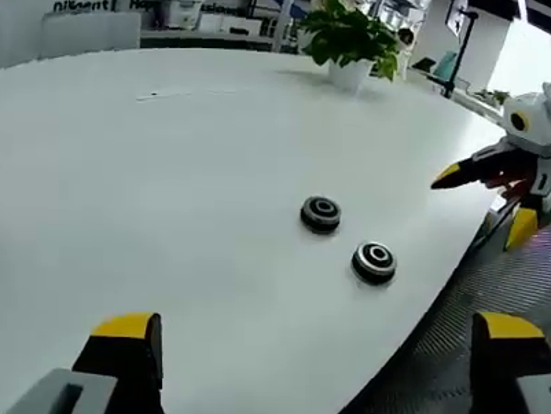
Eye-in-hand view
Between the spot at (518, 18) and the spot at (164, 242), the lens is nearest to the spot at (164, 242).
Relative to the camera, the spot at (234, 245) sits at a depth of 9.6 inches.
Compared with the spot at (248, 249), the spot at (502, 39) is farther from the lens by 112.7 inches.
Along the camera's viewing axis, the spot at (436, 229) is 12.0 inches out.
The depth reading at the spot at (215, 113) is 16.8 inches.
